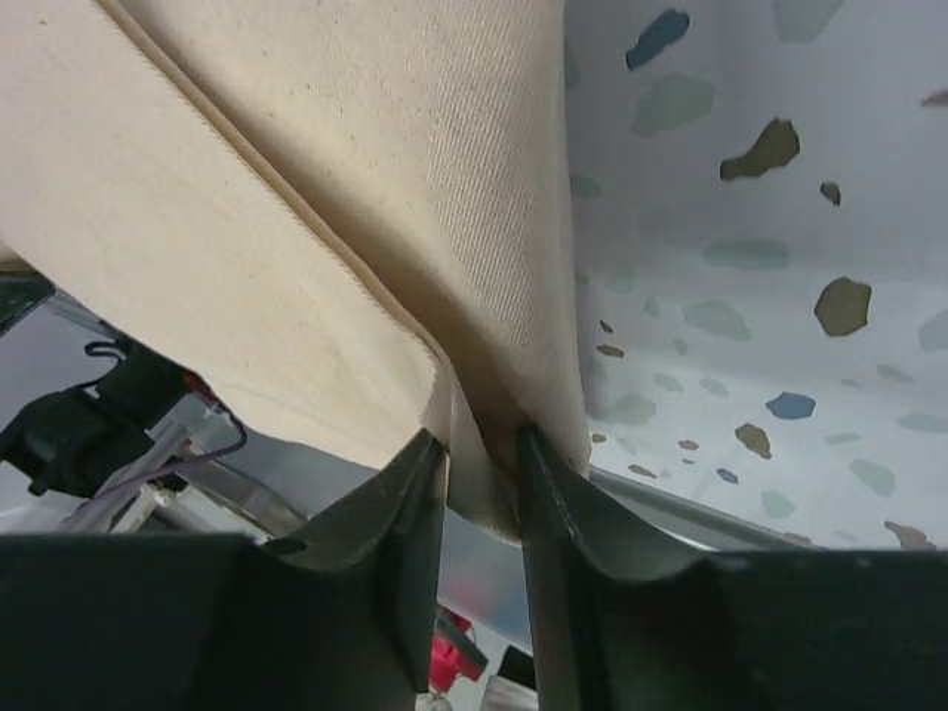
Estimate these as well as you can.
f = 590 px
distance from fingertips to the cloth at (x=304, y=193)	7.4 centimeters
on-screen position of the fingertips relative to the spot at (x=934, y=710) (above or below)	above
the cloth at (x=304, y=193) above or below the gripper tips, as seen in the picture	above
